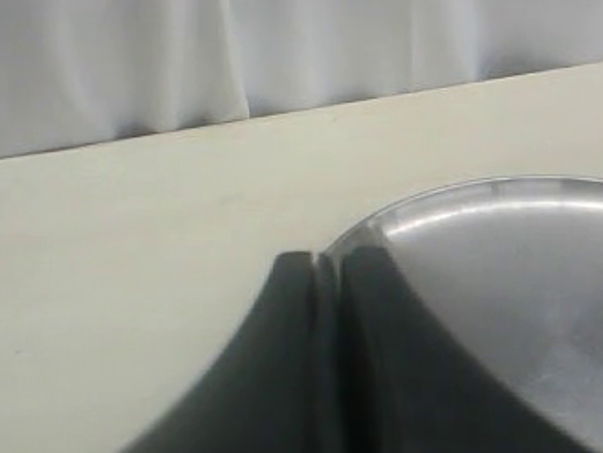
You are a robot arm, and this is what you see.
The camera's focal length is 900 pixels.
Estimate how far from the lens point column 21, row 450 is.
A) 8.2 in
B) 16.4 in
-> B)
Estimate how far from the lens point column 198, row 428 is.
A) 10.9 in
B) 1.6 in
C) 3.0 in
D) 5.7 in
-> C)
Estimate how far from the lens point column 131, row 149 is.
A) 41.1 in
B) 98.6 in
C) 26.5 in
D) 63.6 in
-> C)
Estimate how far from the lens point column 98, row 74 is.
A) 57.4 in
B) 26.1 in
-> B)
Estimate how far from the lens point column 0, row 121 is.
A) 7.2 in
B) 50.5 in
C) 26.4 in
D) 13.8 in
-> C)
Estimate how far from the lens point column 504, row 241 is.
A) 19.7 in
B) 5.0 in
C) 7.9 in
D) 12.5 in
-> A)
